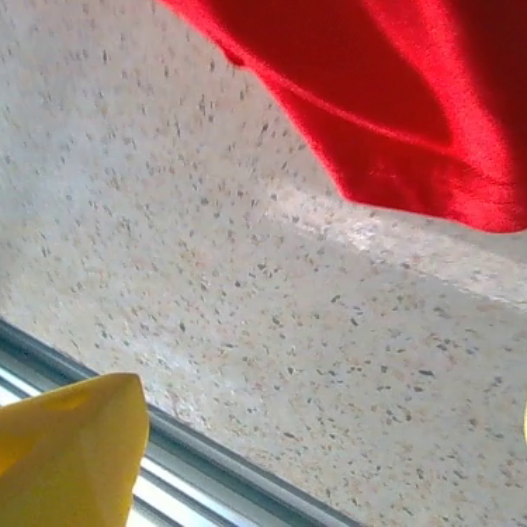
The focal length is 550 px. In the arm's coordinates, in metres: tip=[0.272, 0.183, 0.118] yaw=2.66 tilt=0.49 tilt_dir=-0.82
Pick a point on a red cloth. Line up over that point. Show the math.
Red cloth: pixel (467, 66)
Where the gripper would land: (466, 227)
Offset right in the image ≈ 0.001 m
Offset up in the image ≈ 0.050 m
Image right, in the arm's axes = (cos(yaw), sin(yaw)) = (cos(2.66), sin(2.66)) = (-0.886, 0.463)
Image up, in the arm's axes = (-sin(yaw), cos(yaw)) = (-0.463, -0.886)
Move = offset right · image right + offset up · image up = 0.001 · (-0.886, 0.463) + 0.050 · (-0.463, -0.886) = (-0.024, -0.044) m
Target = tip + move = (0.272, 0.183) + (-0.024, -0.044) = (0.248, 0.139) m
Distance to move = √((-0.024)² + (-0.044)²) = 0.050 m
Lined up before the move (within 0.02 m)? 0.050 ≥ 0.02, so no
